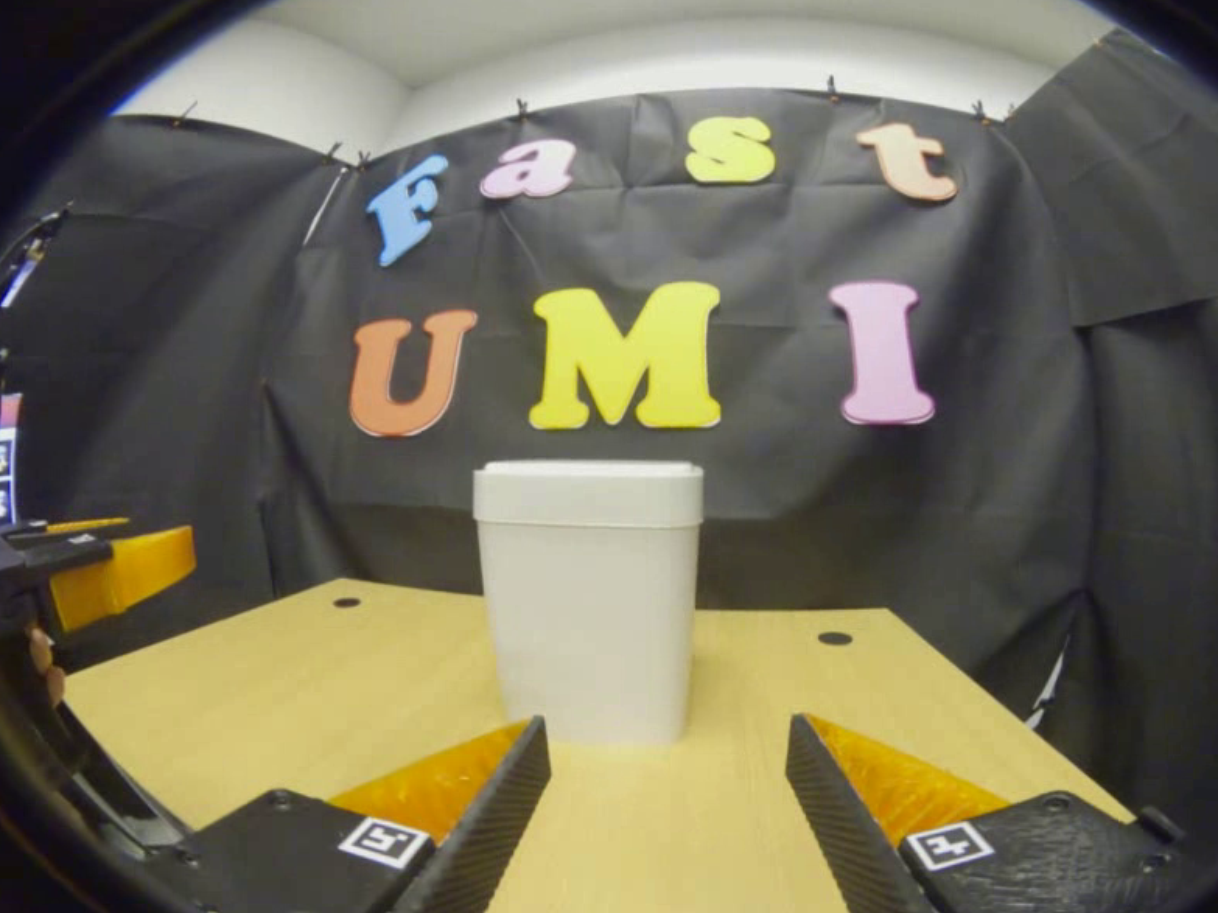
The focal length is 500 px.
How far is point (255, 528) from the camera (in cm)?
86.6
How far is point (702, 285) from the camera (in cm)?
83.3
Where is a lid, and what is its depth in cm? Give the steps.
Pixel: (590, 495)
Endpoints: (475, 493), (700, 493)
Size in the image = 700 - 475 = 225 px
Real size: about 19.4 cm
Depth = focal length * real size / size in the image = 500 * 19.4 / 225 = 43.1 cm
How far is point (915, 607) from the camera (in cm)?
83.6
